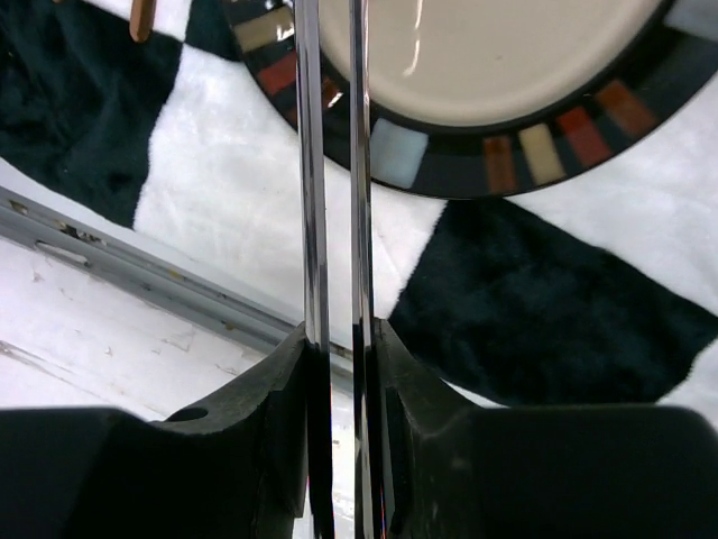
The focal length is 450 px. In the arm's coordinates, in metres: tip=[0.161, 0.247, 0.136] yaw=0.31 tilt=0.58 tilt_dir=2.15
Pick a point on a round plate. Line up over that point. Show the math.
Round plate: at (540, 148)
Spot straight below the gripper: (383, 252)
Offset right in the image ~ 0.071 m
Offset up in the image ~ 0.055 m
Image right, in the arm's axes = (cos(yaw), sin(yaw)) = (cos(0.31), sin(0.31)) = (0.952, 0.305)
Image up, in the arm's axes = (-sin(yaw), cos(yaw)) = (-0.305, 0.952)
Move = offset right * image right + offset up * image up = 0.071 * (0.952, 0.305) + 0.055 * (-0.305, 0.952) = (0.051, 0.074) m
New position = tip + move = (0.161, 0.247) + (0.051, 0.074) = (0.212, 0.321) m
Distance to move = sqrt(0.051**2 + 0.074**2) = 0.090 m
Lined up already (within 0.02 m)? 0.090 >= 0.02, so no
